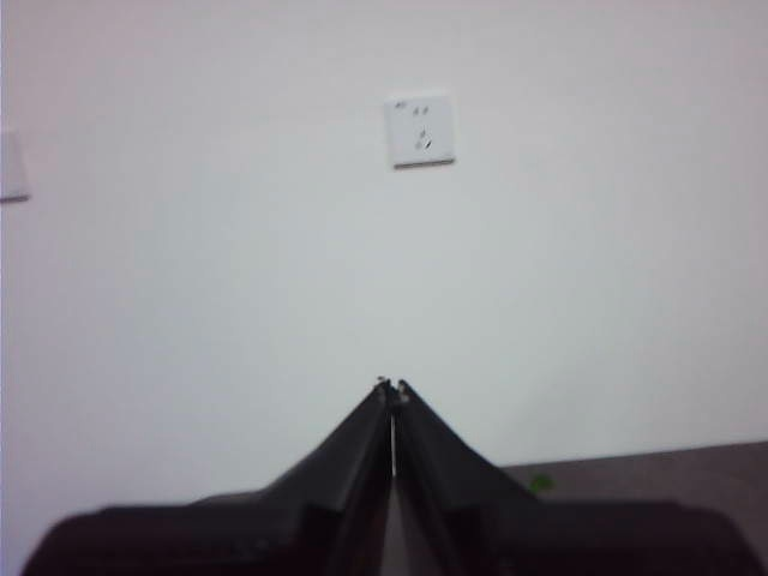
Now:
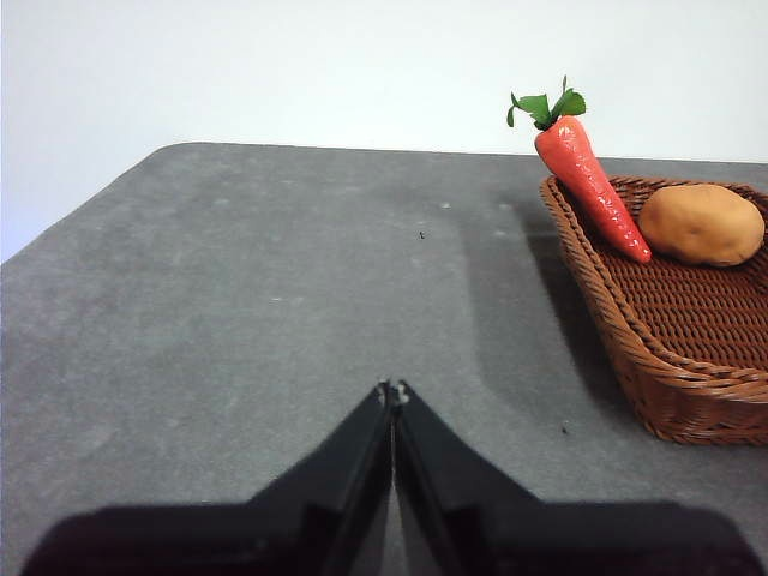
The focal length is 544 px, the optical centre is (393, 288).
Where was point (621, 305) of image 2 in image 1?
out of view
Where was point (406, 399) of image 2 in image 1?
on the gripper
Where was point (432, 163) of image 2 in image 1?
hidden
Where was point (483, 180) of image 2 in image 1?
hidden
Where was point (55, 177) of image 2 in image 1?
hidden
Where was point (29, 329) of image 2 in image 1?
out of view
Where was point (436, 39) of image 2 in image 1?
hidden
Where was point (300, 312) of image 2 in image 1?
out of view
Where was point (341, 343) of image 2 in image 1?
out of view
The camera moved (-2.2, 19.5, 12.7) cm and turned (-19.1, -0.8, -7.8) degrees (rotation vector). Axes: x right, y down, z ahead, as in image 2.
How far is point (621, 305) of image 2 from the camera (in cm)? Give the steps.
Same point in image 1: out of view, so can't triangulate
Estimated depth ~ 29.8 cm
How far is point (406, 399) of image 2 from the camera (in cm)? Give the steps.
Same point in image 1: it moves with the camera, so can't triangulate
Estimated depth ~ 11.8 cm
